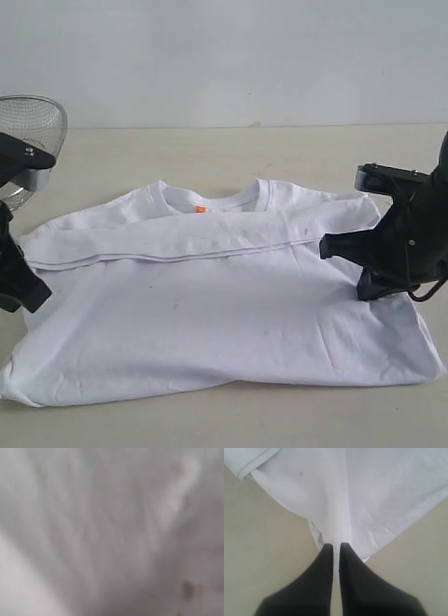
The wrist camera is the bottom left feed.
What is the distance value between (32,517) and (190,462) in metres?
0.04

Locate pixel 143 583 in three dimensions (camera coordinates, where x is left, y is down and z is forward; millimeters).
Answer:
(-9, 14, 112)

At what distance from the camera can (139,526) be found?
111 millimetres

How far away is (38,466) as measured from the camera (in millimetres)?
112

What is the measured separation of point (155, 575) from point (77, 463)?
3.7 centimetres

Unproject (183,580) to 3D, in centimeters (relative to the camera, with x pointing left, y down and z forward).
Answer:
(-1.9, 1.3, 11.1)

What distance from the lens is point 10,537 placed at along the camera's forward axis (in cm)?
11.6

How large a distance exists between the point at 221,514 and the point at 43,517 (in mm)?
48

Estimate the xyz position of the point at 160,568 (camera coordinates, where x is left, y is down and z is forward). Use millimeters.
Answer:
(-13, 10, 111)

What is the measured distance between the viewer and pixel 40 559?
0.380ft

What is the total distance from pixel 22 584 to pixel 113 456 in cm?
4.4

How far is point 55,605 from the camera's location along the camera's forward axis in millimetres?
116

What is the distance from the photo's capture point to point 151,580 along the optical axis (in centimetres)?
11.2

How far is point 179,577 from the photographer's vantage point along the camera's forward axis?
0.11 metres

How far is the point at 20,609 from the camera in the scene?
11.7 centimetres

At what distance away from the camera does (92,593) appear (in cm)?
11.4

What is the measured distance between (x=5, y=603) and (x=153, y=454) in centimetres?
5.9

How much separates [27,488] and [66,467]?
12 mm
